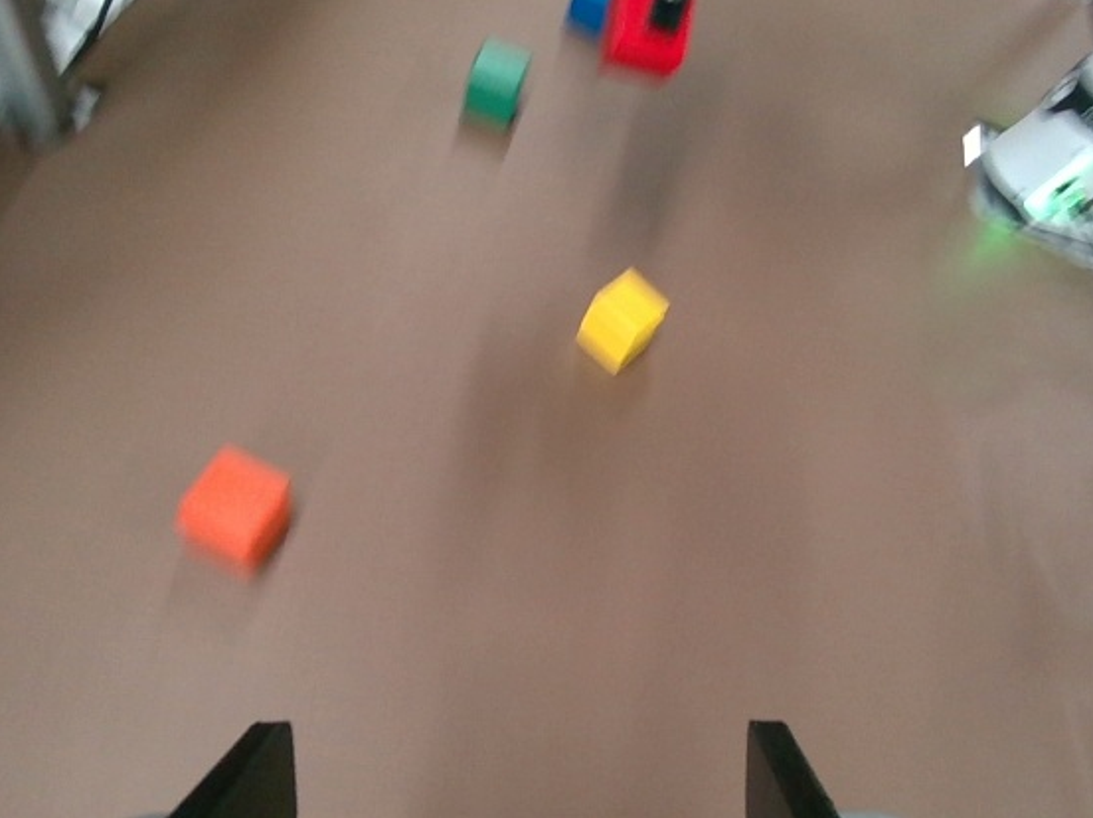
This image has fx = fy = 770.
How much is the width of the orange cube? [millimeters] roughly 66 mm
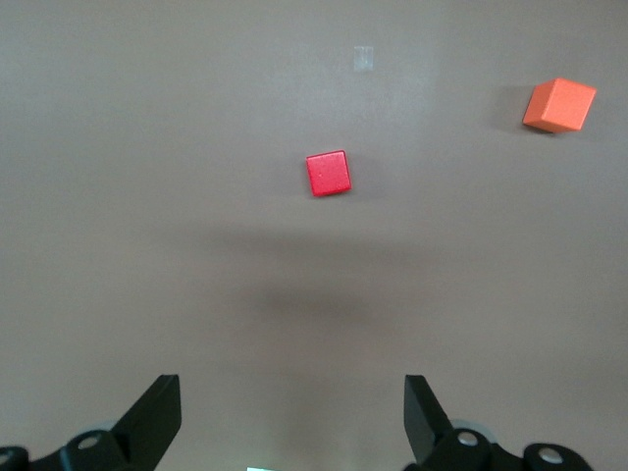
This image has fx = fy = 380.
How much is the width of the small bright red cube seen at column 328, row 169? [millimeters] roughly 47 mm
